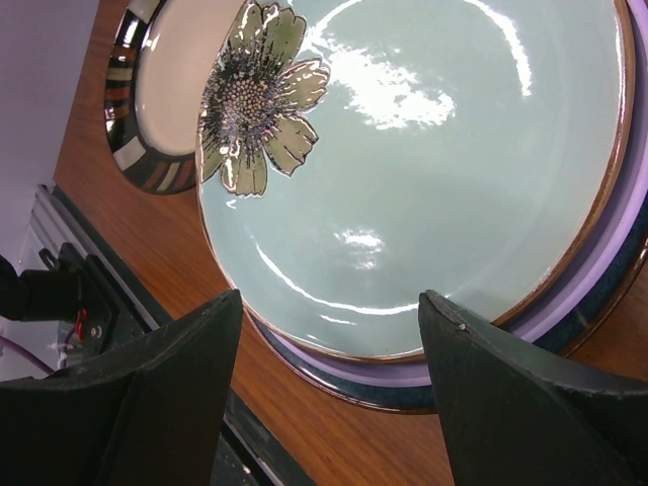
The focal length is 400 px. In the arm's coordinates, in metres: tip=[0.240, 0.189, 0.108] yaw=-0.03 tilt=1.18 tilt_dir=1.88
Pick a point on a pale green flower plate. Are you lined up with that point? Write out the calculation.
Pale green flower plate: pixel (399, 149)
Where the gripper would land, going straight down: (371, 300)
Gap right in the image ≈ 0.016 m
Gap up in the image ≈ 0.065 m
Image right, in the arm's axes = (cos(yaw), sin(yaw)) = (cos(-0.03), sin(-0.03)) = (1.000, -0.030)
Image up, in the arm's axes = (-sin(yaw), cos(yaw)) = (0.030, 1.000)
Move = gap right × image right + gap up × image up = 0.016 × (1.000, -0.030) + 0.065 × (0.030, 1.000) = (0.018, 0.065) m
New position = tip + move = (0.240, 0.189) + (0.018, 0.065) = (0.258, 0.254) m
Distance to move = √(0.018² + 0.065²) = 0.067 m
Lined up (within 0.02 m)? 0.067 ≥ 0.02, so no
